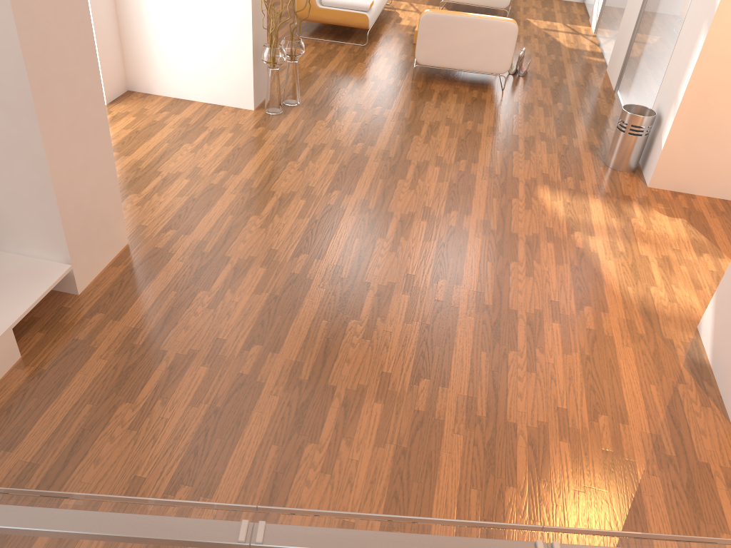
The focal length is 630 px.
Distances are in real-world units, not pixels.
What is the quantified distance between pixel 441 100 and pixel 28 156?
12.8ft

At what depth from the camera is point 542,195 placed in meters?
4.46

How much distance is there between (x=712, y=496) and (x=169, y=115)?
4.44 m

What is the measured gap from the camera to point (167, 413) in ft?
8.60

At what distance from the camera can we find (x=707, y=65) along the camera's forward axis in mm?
4162

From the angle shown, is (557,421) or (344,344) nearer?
(557,421)

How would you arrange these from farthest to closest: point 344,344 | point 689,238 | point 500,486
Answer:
point 689,238
point 344,344
point 500,486

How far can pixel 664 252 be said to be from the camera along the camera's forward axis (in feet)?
13.0

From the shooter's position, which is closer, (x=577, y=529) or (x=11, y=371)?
(x=577, y=529)

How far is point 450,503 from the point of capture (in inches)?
94.0

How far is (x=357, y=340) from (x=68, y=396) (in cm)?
129

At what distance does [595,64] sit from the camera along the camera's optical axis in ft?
23.4

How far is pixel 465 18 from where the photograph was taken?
577cm

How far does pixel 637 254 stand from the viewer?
155 inches

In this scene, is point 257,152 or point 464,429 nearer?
point 464,429

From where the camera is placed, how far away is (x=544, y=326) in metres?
3.28

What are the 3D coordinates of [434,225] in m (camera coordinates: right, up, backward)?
(0.44, 0.31, -4.01)

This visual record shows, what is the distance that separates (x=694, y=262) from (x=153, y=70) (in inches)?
170

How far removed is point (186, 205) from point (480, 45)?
337cm

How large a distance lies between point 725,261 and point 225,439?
323cm

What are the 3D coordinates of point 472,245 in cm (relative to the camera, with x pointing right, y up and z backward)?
(65, 18, -386)

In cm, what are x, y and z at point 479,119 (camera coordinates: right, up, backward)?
(99, 135, -551)

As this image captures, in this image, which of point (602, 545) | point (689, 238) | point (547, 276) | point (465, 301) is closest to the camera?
point (602, 545)
